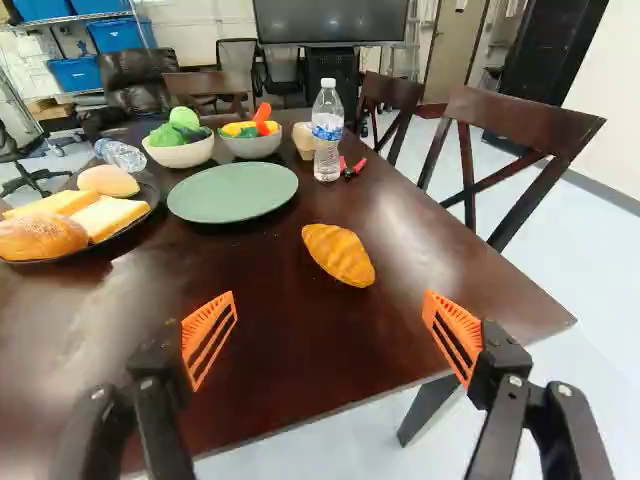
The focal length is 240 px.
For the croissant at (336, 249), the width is 6.1 cm.
